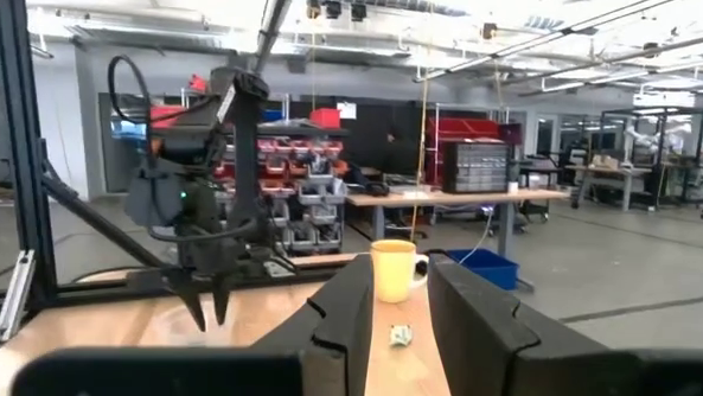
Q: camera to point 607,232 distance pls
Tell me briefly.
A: In this image, the depth of point 607,232 is roughly 468 cm.
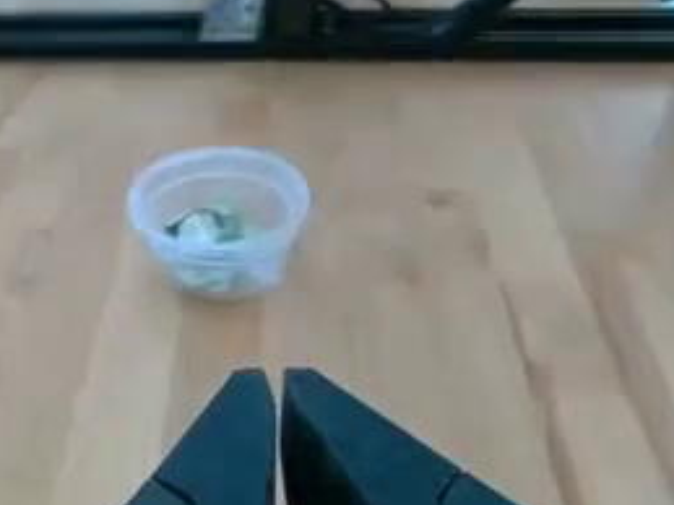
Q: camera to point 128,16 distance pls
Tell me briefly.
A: In this image, the depth of point 128,16 is roughly 79 cm.
